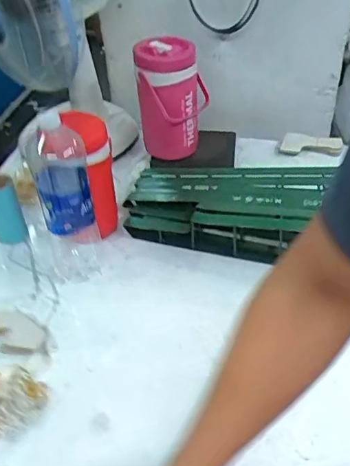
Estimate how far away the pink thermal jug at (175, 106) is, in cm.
116.1
